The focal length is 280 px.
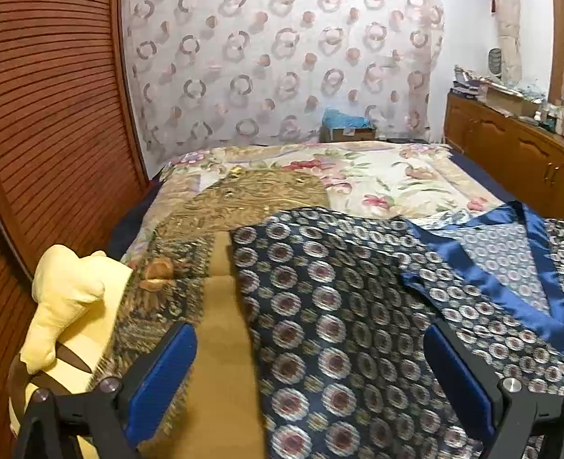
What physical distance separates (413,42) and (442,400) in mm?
2180

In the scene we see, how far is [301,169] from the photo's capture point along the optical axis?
3.700 feet

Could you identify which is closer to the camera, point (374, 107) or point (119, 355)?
point (119, 355)

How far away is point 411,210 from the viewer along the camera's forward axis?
2.696ft

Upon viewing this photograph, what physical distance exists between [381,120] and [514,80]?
1118mm

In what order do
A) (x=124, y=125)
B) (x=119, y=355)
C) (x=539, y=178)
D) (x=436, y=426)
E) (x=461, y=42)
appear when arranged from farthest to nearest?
(x=461, y=42) > (x=539, y=178) > (x=124, y=125) > (x=119, y=355) > (x=436, y=426)

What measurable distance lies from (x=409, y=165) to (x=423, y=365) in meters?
1.129

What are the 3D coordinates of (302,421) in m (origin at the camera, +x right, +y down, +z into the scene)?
(0.007, 0.086, 0.106)

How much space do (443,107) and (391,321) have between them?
7.627 feet

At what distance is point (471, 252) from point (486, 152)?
5.850ft

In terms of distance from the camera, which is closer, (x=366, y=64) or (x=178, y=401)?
(x=178, y=401)

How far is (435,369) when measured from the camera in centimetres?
8.6

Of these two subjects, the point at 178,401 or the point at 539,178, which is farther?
the point at 539,178

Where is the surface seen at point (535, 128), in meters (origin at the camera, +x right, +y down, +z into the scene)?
(1.430, -0.619, 1.062)

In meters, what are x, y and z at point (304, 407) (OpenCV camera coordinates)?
(0.009, 0.082, 0.112)

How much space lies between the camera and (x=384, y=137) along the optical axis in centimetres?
195.6

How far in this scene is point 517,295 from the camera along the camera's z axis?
0.663ft

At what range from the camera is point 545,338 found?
0.152m

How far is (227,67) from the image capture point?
165.4cm

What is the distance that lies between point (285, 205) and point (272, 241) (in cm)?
6.4

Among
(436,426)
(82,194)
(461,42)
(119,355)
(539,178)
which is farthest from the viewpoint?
(461,42)

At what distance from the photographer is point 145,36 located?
4.719 ft

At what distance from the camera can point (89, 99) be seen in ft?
2.197
